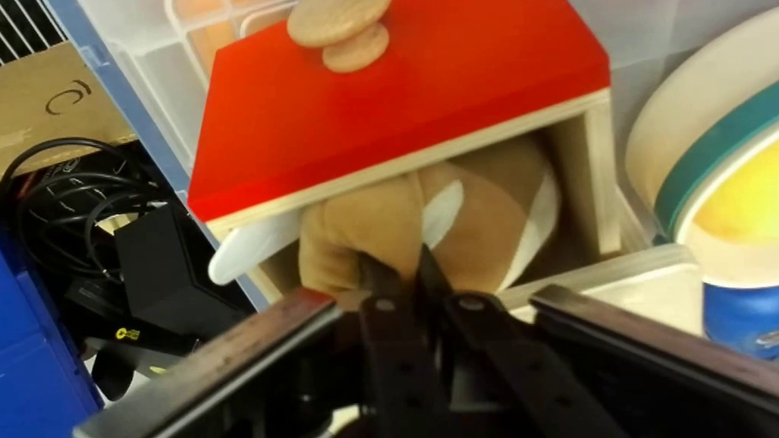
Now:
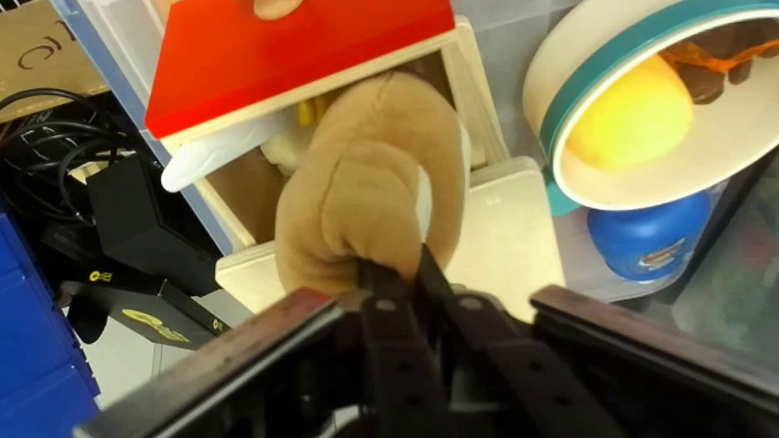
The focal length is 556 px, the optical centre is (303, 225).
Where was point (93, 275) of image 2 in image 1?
[120, 333]
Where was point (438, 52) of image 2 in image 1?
[580, 116]
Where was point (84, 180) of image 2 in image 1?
[112, 231]
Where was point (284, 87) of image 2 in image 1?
[361, 163]
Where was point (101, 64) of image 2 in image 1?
[133, 119]
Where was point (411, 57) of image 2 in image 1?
[543, 123]
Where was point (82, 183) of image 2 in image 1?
[109, 234]
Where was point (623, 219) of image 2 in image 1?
[743, 294]
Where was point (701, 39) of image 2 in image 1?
out of view
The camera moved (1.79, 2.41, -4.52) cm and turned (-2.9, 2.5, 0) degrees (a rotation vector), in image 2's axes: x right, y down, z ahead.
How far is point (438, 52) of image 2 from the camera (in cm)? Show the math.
Match in image 1: (580, 116)
Lens distortion: small
With the camera's turn undone = (580, 116) rotated by (2.9, -2.5, 0) degrees = (553, 89)
Shift in x = 553 − 438 = 115 px
Pixels from centre = 553 − 303 = 250 px
Depth = (focal length × move right − pixels from centre × move ahead) ÷ shift = (556 × 1.79 − 250 × (-4.52)) ÷ 115 = (995.24 − (-1130)) ÷ 115 = 2125.24 ÷ 115 = 18.5 cm
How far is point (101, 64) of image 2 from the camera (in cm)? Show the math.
Match in image 1: (133, 119)
Lens distortion: small
With the camera's turn undone = (133, 119) rotated by (2.9, -2.5, 0) degrees = (104, 88)
Shift in y = 88 − 64 = 24 px
Pixels from centre = 88 − 225 = -137 px
Depth = (focal length × move down − pixels from centre × move ahead) ÷ shift = (556 × 2.41 − (-137) × (-4.52)) ÷ 24 = (1339.96 − 619.24) ÷ 24 = 720.72 ÷ 24 = 30.0 cm
